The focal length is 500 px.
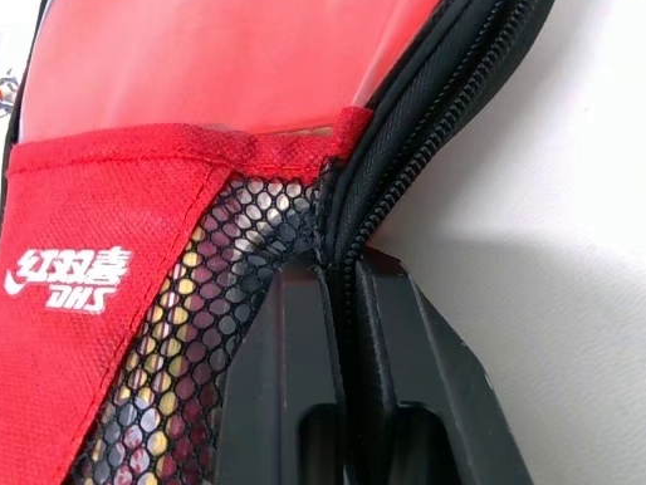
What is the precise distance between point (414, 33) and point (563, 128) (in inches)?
1.44

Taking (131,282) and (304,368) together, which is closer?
(304,368)

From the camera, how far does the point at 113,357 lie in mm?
92

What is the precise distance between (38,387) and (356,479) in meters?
0.07

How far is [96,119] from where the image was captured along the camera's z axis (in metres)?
0.13

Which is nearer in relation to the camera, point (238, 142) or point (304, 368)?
point (304, 368)

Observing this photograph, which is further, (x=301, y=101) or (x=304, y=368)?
(x=301, y=101)

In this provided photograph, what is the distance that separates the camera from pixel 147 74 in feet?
0.43

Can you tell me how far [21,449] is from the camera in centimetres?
9.0

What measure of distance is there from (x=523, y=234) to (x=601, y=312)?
1.9 cm

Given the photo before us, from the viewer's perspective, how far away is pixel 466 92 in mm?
83

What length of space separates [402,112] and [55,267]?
3.21 inches

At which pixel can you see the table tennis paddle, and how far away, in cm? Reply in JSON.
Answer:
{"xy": [241, 37], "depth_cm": 12.2}

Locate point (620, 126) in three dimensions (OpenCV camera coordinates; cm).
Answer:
(5.7, -2.3, 9.8)

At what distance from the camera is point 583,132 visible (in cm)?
10.0

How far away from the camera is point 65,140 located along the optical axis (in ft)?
0.42

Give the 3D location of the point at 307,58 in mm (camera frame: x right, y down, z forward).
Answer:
(-4, -41, 110)

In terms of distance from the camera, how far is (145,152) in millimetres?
114
